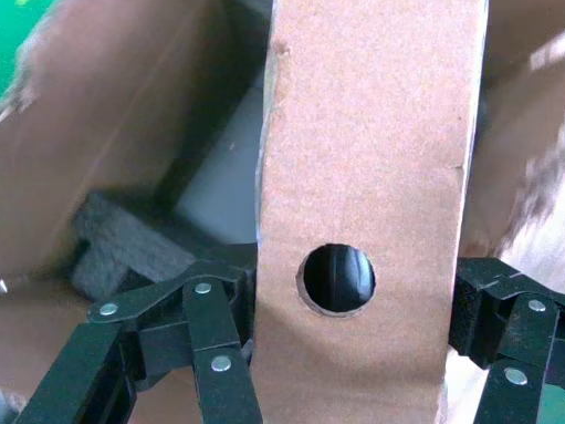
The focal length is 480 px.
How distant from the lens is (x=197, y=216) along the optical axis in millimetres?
538

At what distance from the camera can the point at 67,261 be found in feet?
1.596

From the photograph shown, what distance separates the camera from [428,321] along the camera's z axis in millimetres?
120

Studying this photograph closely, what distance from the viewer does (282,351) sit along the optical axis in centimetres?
12.6

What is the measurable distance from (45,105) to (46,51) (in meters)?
0.042

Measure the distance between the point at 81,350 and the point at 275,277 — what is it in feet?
0.158

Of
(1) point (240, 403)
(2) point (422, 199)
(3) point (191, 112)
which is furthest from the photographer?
(3) point (191, 112)

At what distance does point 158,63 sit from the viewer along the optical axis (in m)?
0.409

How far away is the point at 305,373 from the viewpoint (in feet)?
0.411

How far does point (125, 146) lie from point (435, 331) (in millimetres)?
385

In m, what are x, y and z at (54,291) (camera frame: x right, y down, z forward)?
(-0.214, 0.075, 0.465)

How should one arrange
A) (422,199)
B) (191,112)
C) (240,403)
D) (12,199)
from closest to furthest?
(240,403) < (422,199) < (12,199) < (191,112)

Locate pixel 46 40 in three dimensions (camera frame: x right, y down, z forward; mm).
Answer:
(-141, -103, 298)

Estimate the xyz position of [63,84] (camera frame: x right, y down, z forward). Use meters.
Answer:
(-0.147, -0.086, 0.333)

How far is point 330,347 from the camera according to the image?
124 mm

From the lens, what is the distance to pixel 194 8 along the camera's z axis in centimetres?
40.2

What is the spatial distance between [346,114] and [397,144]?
15mm

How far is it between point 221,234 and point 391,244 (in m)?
0.428

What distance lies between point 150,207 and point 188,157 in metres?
0.073

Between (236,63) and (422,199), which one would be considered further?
(236,63)

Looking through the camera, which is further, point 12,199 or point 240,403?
point 12,199

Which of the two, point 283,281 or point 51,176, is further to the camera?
point 51,176

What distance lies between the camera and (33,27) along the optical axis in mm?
532
